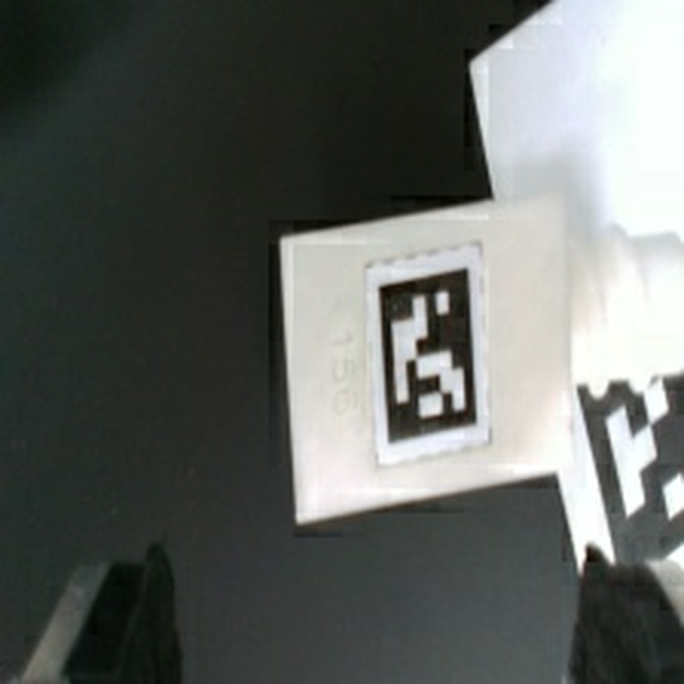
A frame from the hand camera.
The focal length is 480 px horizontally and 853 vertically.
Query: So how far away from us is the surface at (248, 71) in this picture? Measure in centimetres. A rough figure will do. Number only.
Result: 13
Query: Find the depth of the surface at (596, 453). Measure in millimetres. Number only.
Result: 144
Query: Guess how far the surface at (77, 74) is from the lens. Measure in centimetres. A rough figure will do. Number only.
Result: 13
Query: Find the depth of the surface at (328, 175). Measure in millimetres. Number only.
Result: 137
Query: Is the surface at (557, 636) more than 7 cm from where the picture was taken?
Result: yes
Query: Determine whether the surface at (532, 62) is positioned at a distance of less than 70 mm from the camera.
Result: no
